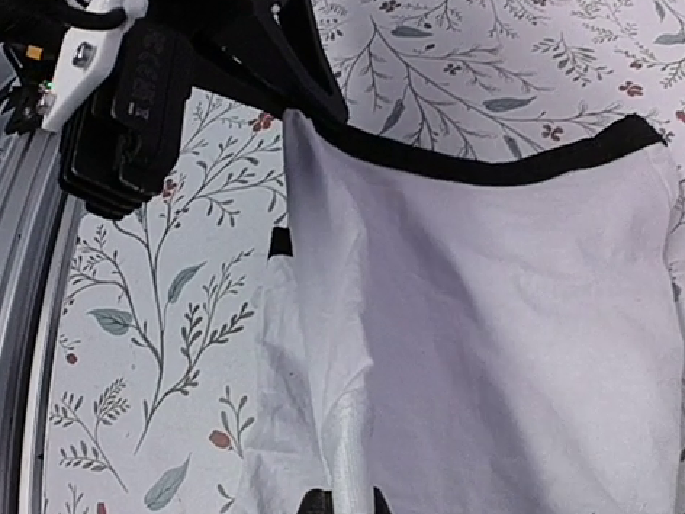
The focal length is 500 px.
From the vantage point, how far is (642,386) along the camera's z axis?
0.168 meters

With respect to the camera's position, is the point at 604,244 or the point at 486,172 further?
the point at 486,172

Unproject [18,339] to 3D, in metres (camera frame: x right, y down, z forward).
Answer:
(-0.209, 0.053, 0.269)

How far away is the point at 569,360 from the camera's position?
184 millimetres

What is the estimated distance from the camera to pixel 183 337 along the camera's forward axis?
235 mm

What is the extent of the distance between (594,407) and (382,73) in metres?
0.250

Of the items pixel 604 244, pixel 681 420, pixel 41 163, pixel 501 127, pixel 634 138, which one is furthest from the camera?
pixel 41 163

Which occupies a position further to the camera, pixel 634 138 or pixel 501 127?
pixel 501 127

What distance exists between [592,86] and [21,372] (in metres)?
0.413

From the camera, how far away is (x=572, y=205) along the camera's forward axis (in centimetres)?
22.1

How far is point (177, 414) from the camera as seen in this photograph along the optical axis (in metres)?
0.212

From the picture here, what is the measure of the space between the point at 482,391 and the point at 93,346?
7.79 inches

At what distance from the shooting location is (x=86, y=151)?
0.106 m

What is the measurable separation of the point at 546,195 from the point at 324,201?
122 millimetres

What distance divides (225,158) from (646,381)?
0.860 ft

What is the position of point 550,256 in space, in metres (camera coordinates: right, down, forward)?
(0.093, 0.000, 0.209)

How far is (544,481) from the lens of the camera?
0.531ft

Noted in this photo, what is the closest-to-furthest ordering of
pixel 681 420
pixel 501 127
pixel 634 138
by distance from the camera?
pixel 681 420
pixel 634 138
pixel 501 127

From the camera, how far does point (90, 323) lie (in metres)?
0.250

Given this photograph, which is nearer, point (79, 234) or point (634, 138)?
point (634, 138)

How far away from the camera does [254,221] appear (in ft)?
0.881

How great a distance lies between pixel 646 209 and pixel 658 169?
32 millimetres

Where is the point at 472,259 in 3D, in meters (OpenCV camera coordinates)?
(0.058, 0.001, 0.215)
